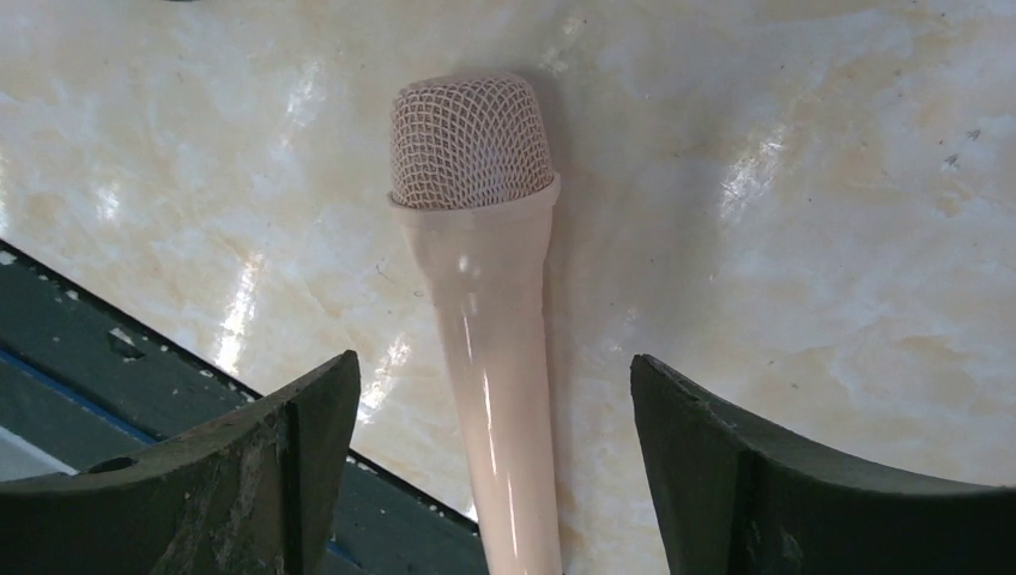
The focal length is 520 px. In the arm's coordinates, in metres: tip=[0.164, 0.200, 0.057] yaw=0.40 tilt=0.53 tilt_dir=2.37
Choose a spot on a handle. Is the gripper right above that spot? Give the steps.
Handle: at (493, 407)
Spot straight below the gripper: (504, 342)
Error right in the picture ~ -0.005 m
Error up in the picture ~ -0.026 m
Picture right, in the arm's axes = (cos(yaw), sin(yaw)) = (cos(0.40), sin(0.40)) = (0.921, 0.389)
Picture up, in the arm's axes = (-sin(yaw), cos(yaw)) = (-0.389, 0.921)
Move = error right * picture right + error up * picture up = -0.005 * (0.921, 0.389) + (-0.026) * (-0.389, 0.921) = (0.006, -0.026) m
New position = tip + move = (0.164, 0.200) + (0.006, -0.026) = (0.170, 0.174) m
Distance to move = sqrt(0.006**2 + (-0.026)**2) = 0.027 m
Lined up (within 0.02 m)? 0.027 >= 0.02, so no
